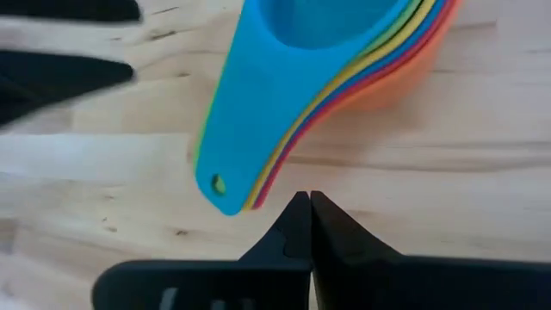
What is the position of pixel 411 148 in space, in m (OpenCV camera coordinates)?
(0.068, -0.005, 0.144)

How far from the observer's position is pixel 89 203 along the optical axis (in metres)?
0.250

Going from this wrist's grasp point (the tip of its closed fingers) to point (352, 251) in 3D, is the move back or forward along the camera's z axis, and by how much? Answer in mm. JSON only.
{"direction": "back", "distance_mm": 47}

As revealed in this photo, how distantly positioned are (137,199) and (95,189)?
56 millimetres

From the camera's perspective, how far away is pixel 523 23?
0.128 meters

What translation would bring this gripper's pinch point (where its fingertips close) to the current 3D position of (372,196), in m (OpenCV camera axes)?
(0.039, 0.003, 0.041)

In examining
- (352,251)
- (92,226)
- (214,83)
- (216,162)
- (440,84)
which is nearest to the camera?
(352,251)

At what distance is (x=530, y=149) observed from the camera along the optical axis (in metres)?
0.123

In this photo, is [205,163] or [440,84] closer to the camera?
[205,163]

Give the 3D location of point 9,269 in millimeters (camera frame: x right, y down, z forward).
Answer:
(-292, 121, 299)

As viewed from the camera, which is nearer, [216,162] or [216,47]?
[216,162]

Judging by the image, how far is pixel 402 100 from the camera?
0.147 m

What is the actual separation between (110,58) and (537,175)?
314 mm

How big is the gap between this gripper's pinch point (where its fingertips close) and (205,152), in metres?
0.047

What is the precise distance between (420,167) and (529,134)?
0.046m

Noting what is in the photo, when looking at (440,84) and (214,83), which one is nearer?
(440,84)

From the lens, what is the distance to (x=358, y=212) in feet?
0.500

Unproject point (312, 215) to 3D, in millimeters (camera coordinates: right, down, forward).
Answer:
(10, 18, 85)

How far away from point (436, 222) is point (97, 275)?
0.266 m

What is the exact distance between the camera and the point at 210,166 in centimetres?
11.6

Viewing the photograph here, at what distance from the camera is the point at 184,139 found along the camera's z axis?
20.8cm

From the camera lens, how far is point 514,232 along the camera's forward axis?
4.86 inches

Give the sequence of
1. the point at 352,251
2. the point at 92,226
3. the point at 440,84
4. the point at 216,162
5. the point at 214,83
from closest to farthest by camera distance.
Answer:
1. the point at 352,251
2. the point at 216,162
3. the point at 440,84
4. the point at 214,83
5. the point at 92,226

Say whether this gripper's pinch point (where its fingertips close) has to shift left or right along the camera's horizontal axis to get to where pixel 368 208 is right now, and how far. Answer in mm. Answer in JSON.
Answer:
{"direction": "right", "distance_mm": 37}

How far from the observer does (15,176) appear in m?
0.308

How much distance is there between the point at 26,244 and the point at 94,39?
0.734 feet

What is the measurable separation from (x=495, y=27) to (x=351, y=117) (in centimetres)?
7.8
